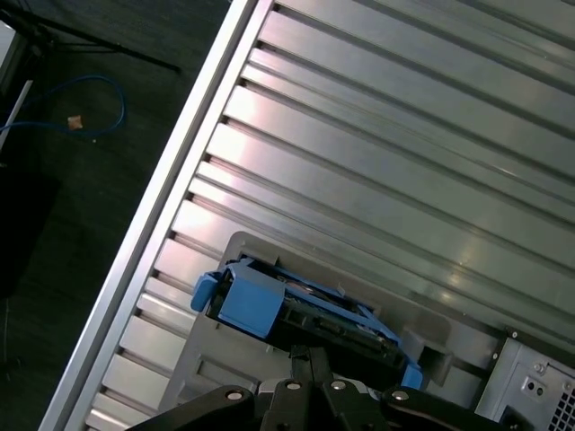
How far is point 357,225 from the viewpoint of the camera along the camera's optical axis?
332mm

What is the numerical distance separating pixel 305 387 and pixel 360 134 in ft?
0.87

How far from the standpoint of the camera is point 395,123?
0.33 m

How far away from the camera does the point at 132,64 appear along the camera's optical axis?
1188mm

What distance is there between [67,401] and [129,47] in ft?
3.91

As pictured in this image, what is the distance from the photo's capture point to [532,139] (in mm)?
330

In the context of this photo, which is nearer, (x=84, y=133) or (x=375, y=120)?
(x=375, y=120)

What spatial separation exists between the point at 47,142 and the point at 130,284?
112.0 cm

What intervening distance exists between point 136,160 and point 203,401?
3.955ft

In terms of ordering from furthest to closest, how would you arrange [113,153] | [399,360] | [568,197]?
[113,153]
[568,197]
[399,360]

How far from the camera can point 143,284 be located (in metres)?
0.33

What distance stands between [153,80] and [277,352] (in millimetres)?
1137

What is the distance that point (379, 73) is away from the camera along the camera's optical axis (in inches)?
13.14

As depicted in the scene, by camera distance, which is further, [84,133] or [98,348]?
[84,133]

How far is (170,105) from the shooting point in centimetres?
118.2

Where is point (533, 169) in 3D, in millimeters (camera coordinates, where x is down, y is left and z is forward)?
(-47, -230, 330)

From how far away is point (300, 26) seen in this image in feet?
1.10

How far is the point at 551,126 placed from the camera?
330mm

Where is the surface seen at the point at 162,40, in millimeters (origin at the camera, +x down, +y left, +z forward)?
(-605, 425, 1192)

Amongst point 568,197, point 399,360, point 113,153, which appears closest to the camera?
point 399,360

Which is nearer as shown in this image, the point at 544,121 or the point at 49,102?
the point at 544,121

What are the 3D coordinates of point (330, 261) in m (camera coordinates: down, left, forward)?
(0.039, -0.039, 0.331)

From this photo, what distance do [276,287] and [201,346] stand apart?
0.547 feet
